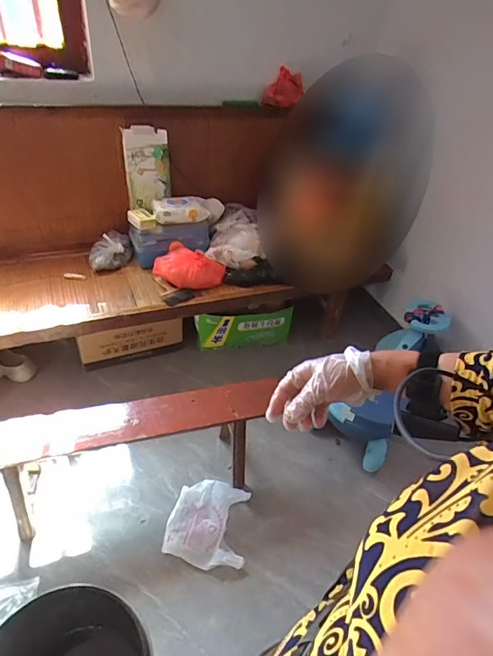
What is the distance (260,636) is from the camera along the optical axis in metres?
1.085

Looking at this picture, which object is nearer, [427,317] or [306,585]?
[306,585]

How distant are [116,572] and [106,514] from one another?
0.174 metres

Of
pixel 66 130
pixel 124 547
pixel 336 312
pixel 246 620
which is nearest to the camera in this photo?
pixel 246 620

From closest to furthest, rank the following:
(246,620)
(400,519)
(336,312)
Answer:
(400,519)
(246,620)
(336,312)

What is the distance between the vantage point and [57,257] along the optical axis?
1.707 metres

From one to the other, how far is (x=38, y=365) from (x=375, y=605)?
174.1 centimetres

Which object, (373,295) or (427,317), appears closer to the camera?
(427,317)

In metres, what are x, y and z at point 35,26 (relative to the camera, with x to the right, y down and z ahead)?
(-0.777, -1.108, 1.524)

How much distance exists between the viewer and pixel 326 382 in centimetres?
48.4

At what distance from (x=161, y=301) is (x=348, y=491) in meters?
0.952

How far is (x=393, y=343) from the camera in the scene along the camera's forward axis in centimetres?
164.2

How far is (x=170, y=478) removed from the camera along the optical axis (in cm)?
141.9

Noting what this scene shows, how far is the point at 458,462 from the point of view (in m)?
0.236

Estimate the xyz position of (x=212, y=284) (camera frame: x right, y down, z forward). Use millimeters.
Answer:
(-136, -175, 1677)

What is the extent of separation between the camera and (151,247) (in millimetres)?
1664

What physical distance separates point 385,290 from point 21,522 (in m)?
1.731

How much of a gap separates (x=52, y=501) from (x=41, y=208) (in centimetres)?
110.1

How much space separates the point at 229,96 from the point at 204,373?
4.091 ft

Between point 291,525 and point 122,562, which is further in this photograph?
point 291,525

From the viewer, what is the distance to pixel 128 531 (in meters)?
1.269

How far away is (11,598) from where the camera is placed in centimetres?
109.3

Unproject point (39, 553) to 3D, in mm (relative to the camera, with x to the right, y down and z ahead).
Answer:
(-589, 644, 1180)
